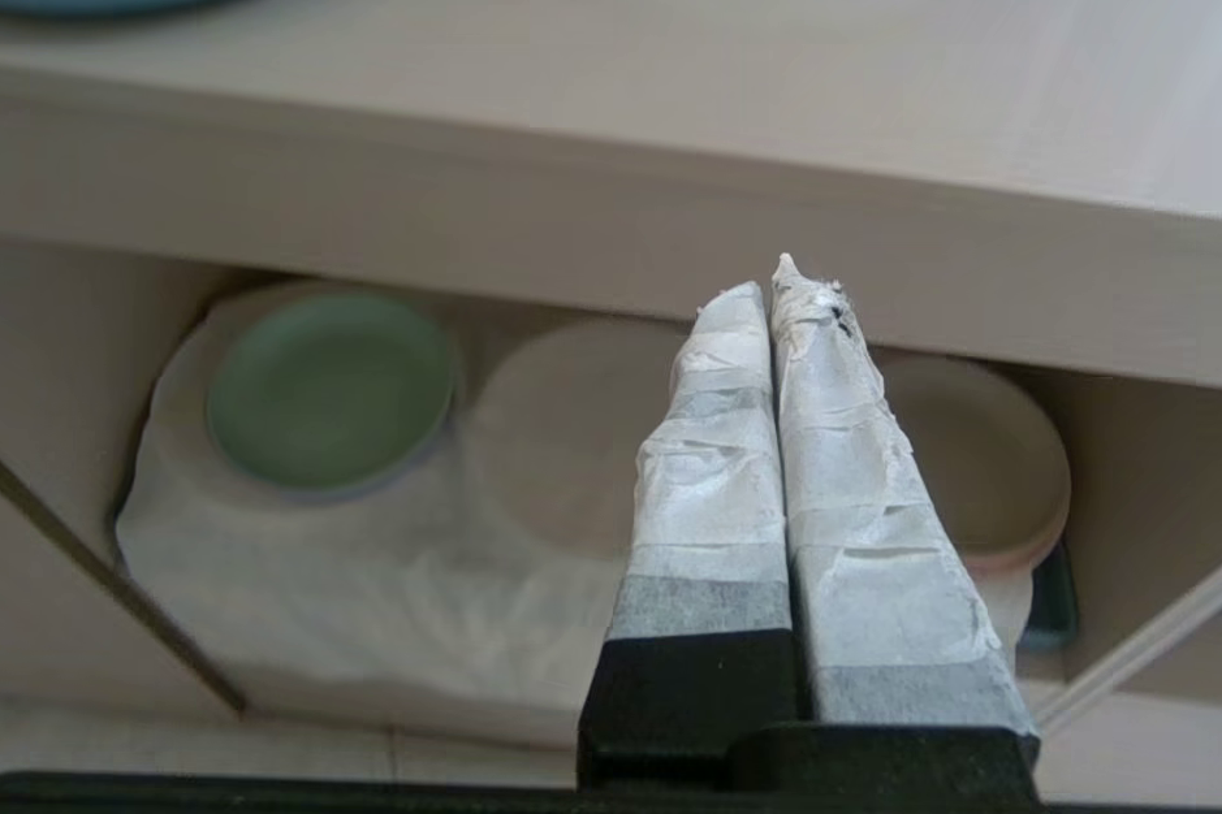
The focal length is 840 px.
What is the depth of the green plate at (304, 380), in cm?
72.5
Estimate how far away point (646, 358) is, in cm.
78.0
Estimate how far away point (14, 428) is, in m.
0.56
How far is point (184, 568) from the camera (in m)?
0.66
